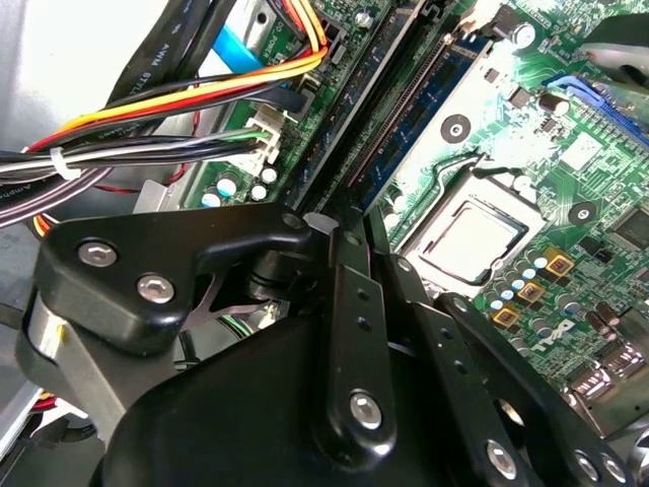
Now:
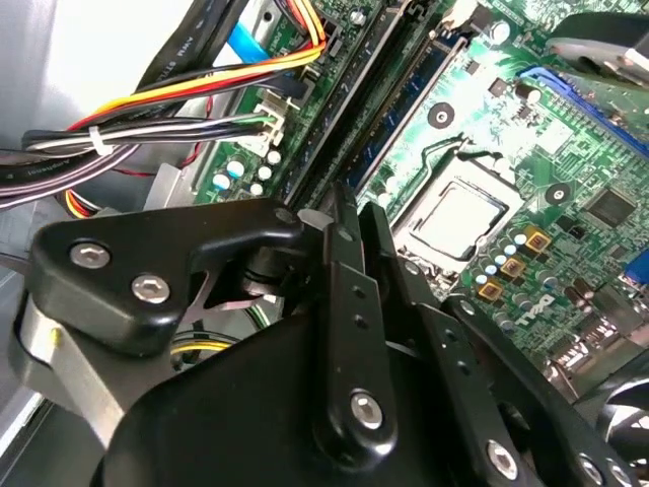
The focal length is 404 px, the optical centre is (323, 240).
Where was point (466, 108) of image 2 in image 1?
[484, 120]
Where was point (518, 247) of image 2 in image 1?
[537, 270]
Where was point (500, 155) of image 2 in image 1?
[520, 172]
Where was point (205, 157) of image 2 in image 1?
[193, 174]
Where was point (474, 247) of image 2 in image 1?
[489, 270]
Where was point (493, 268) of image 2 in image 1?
[510, 293]
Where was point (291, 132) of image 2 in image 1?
[288, 147]
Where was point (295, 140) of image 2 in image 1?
[293, 155]
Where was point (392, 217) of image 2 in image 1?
[400, 239]
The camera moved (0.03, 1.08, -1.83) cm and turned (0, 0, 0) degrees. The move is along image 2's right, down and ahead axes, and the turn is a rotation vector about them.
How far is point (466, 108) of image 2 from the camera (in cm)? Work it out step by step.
In image 1: (484, 120)
Lens distortion: small
Without the rotation = (484, 120) rotated by (0, 0, 0) degrees = (484, 120)
Shift in x = 484 − 466 = 18 px
Pixels from centre = 484 − 323 = 161 px
Depth = (focal length × move right − pixels from centre × move ahead) ÷ shift = (404 × 0.03 − 161 × (-1.83)) ÷ 18 = (12.12 − (-294.63)) ÷ 18 = 306.75 ÷ 18 = 17.0 cm
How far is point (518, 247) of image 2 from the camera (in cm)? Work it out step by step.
In image 1: (537, 270)
Lens distortion: small
Without the rotation = (537, 270) rotated by (0, 0, 0) degrees = (537, 270)
Shift in y = 270 − 247 = 23 px
Pixels from centre = 270 − 240 = 30 px
Depth = (focal length × move down − pixels from centre × move ahead) ÷ shift = (404 × 1.08 − 30 × (-1.83)) ÷ 23 = (436.32 − (-54.9)) ÷ 23 = 491.22 ÷ 23 = 21.4 cm
